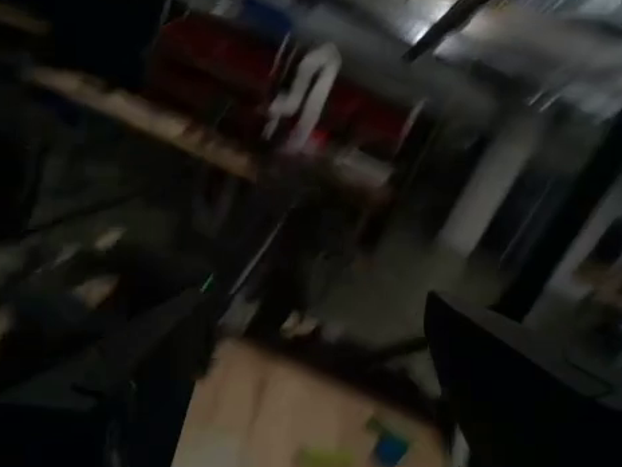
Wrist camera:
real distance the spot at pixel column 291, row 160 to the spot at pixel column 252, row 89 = 1.4 m
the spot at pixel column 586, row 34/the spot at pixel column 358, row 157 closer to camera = The spot at pixel column 358, row 157
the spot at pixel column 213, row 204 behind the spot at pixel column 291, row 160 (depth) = 0.5 m
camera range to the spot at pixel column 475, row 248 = 5.0 m
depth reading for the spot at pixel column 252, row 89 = 3.7 m
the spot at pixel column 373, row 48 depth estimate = 4.0 m
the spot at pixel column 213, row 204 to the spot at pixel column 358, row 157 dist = 1.1 m
